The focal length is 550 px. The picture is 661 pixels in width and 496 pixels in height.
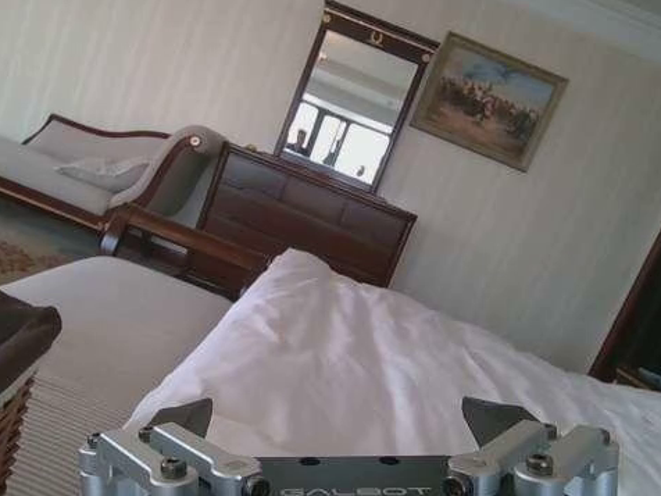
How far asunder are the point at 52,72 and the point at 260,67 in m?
1.32

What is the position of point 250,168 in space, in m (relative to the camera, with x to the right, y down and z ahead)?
(-0.448, -0.439, 3.085)

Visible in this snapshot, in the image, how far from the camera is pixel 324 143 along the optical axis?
3501 mm

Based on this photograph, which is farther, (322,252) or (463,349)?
(322,252)

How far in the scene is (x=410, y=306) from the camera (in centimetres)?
153.1

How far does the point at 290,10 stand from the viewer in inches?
135.39

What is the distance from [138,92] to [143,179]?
3.095 ft

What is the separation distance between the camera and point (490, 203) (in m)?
3.58

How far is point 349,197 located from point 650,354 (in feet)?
7.17

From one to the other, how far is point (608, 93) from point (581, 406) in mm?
2908

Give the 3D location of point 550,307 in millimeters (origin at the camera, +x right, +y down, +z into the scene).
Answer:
(1450, 398, 3649)

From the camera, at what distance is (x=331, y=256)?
313.2cm

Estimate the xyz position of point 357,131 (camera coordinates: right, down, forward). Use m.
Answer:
(0.166, -0.725, 3.498)

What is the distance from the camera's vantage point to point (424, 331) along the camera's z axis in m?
1.24

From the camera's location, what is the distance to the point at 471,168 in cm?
356.1

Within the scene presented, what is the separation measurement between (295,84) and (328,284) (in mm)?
2363

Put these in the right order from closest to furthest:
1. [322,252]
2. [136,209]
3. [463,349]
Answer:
1. [463,349]
2. [136,209]
3. [322,252]

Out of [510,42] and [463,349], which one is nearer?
[463,349]

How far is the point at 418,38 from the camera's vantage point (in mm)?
3418

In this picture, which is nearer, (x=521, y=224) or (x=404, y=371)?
(x=404, y=371)

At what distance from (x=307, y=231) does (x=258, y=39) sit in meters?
1.28

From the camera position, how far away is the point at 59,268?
1.30m

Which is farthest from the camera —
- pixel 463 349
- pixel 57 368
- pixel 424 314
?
pixel 424 314
